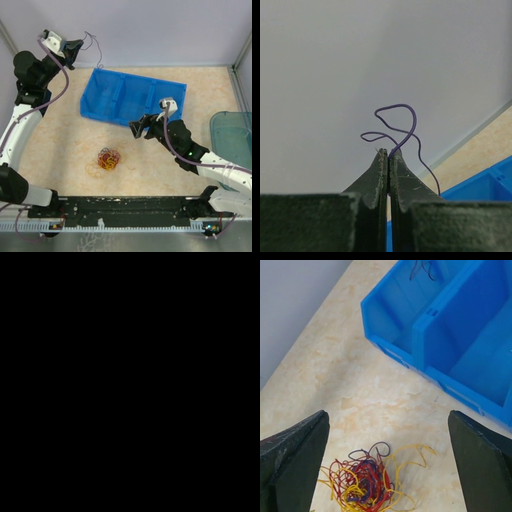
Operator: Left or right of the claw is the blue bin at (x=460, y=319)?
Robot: right
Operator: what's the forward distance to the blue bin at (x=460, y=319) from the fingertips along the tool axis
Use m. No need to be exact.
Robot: approximately 0.22 meters
